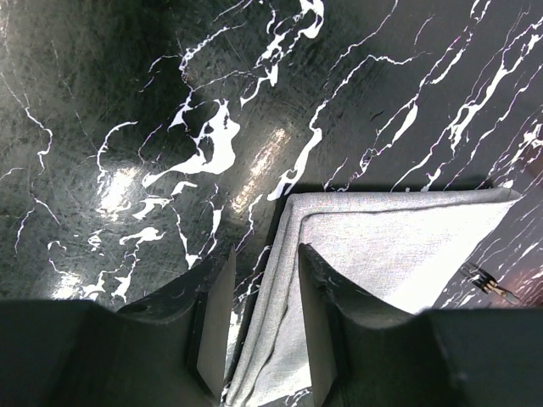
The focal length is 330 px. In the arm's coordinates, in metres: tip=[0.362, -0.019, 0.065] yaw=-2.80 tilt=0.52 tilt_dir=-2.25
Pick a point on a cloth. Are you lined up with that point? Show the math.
Cloth: pixel (400, 243)
Where the gripper would land: (228, 191)
Error right in the image ≈ 0.146 m
Error up in the image ≈ -0.085 m
Image right, in the arm's axes = (cos(yaw), sin(yaw)) = (cos(-2.80), sin(-2.80)) = (-0.942, -0.335)
Image up, in the arm's axes = (-sin(yaw), cos(yaw)) = (0.335, -0.942)
Move = error right × image right + error up × image up = 0.146 × (-0.942, -0.335) + (-0.085) × (0.335, -0.942) = (-0.166, 0.031) m
Goal = tip + move = (0.362, -0.019) + (-0.166, 0.031) = (0.196, 0.012) m
Length of the move = √((-0.166)² + 0.031²) = 0.169 m
Lined up (within 0.02 m)? 0.169 ≥ 0.02, so no
